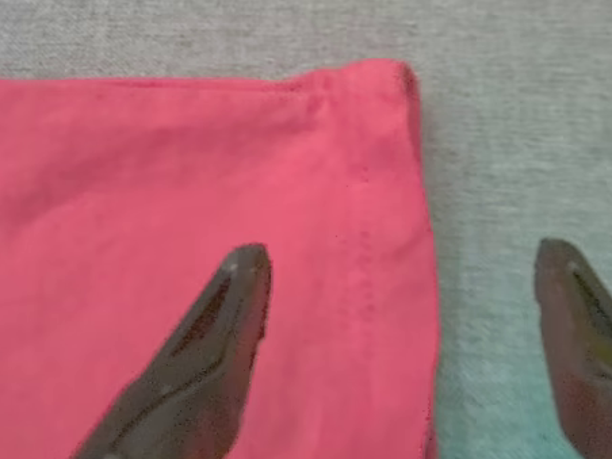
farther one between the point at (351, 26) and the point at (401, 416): point at (351, 26)
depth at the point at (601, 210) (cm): 13
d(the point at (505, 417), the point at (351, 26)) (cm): 9
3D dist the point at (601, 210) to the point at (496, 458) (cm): 5
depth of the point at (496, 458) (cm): 11
